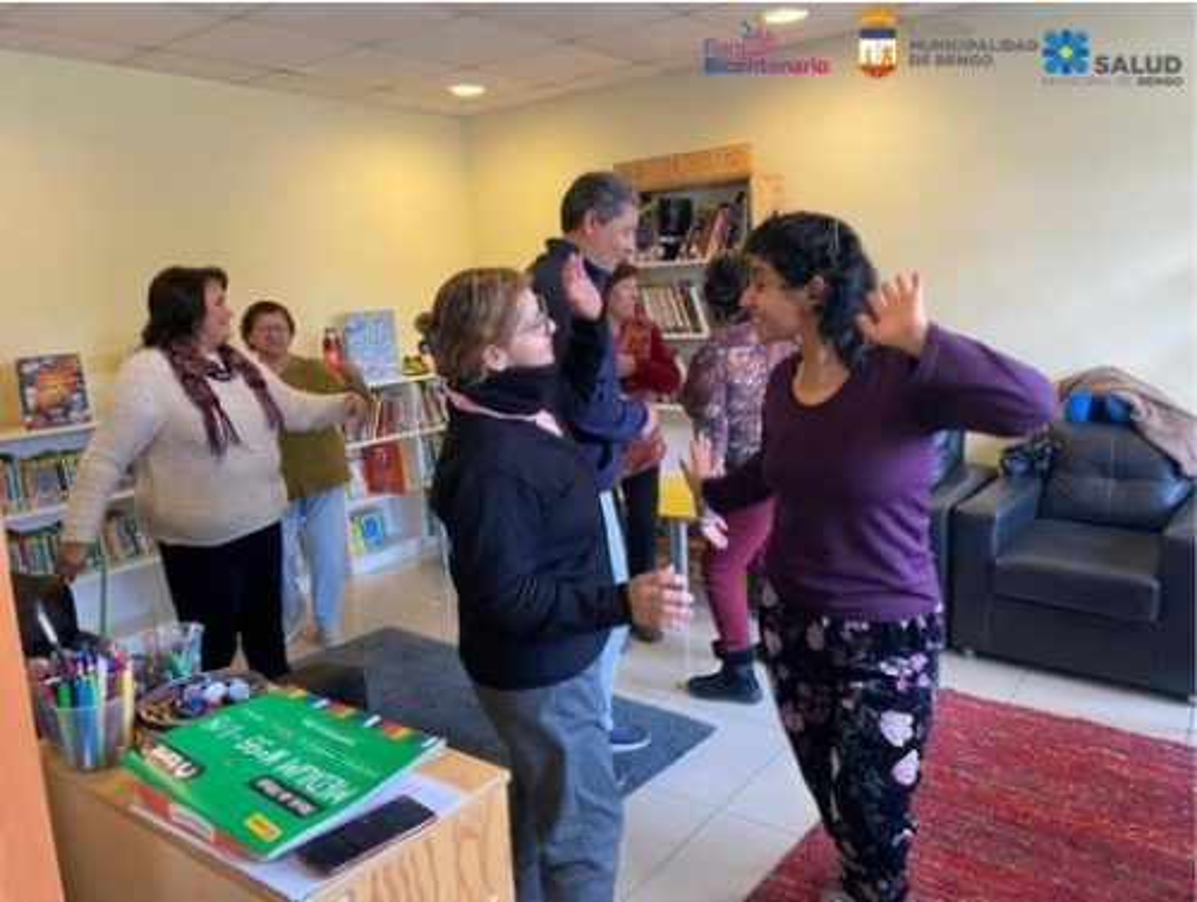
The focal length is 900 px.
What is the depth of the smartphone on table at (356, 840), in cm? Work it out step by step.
Edges: (306, 867), (423, 804)
Real span ≈ 14.5 cm
Span in pixels = √((423 - 306)² + (867 - 804)²) = 133 px
Distance = focal length · real span / span in pixels = 900 · 14.5 / 133 = 98.1 cm
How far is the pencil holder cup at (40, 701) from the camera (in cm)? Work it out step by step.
Edges: (39, 658), (47, 740)
Real span ≈ 11.4 cm
Span in pixels = √((47 - 39)² + (740 - 658)²) = 82 px
Distance = focal length · real span / span in pixels = 900 · 11.4 / 82 = 125.1 cm
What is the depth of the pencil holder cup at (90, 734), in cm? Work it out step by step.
Edges: (56, 734), (126, 734)
Real span ≈ 9.3 cm
Span in pixels = 126 - 56 = 70 px
Distance = focal length · real span / span in pixels = 900 · 9.3 / 70 = 119.6 cm
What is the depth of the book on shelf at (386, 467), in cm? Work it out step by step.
Edges: (384, 441), (384, 493)
Real span ≈ 28.6 cm
Span in pixels = 493 - 441 = 52 px
Distance = focal length · real span / span in pixels = 900 · 28.6 / 52 = 495.0 cm
